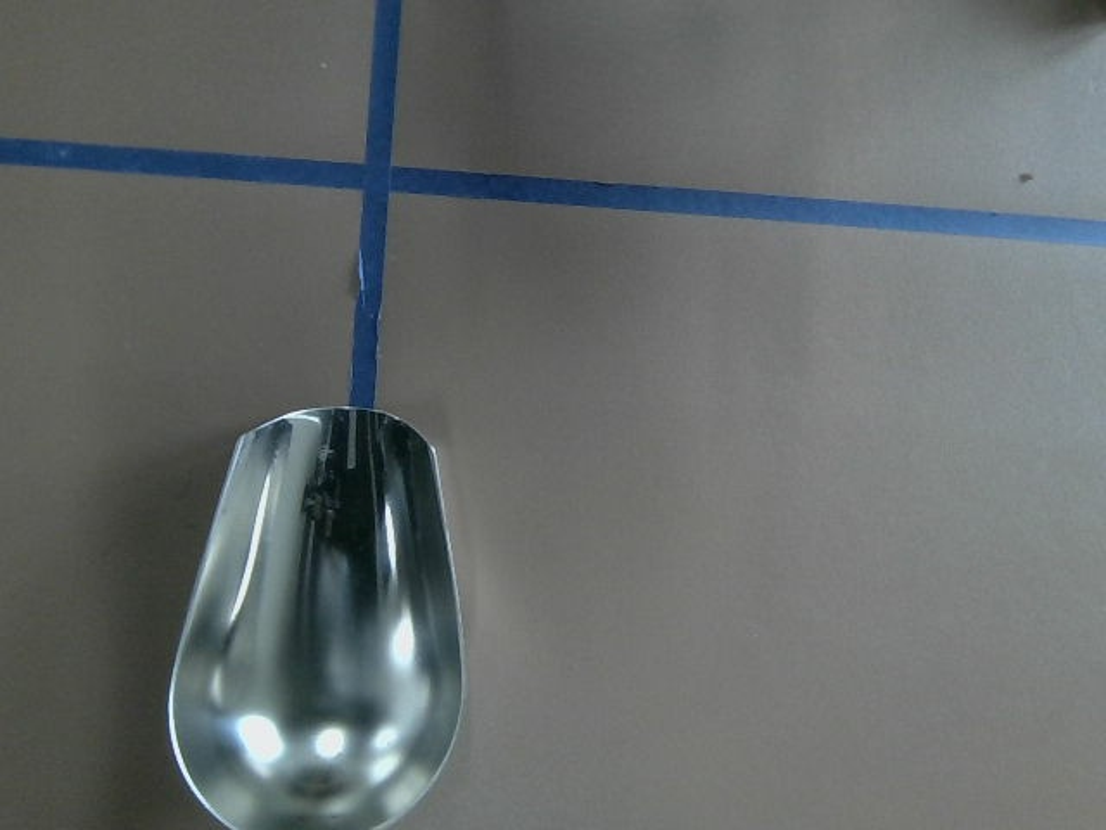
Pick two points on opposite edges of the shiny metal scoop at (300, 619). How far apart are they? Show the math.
True span: about 9.4 cm
Edges: (187, 619), (458, 619)
Span in pixels = 458 - 187 = 271 px
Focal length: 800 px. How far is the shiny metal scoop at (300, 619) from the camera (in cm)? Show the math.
Distance from the camera = focal length * true span / span in pixels = 800 * 9.4 / 271 = 27.7 cm
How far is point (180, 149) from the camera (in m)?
0.307
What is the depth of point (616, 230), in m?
0.317
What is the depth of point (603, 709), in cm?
31.6
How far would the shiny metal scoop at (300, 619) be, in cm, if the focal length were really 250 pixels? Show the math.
Distance from the camera = focal length * true span / span in pixels = 250 * 9.4 / 271 = 8.7 cm
